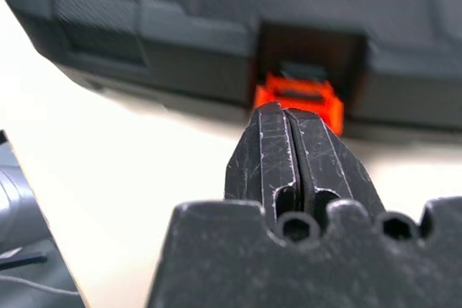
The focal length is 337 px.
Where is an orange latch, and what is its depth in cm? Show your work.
Pixel: (298, 100)
Edges: (264, 84), (343, 111)
Span in pixels = sqrt((343 - 264)^2 + (111 - 84)^2) = 83 px
Actual span: about 3.0 cm
Depth = focal length * actual span / span in pixels = 337 * 3.0 / 83 = 12.2 cm
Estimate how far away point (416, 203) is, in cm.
14.3
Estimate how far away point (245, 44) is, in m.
0.110
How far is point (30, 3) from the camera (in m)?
0.117
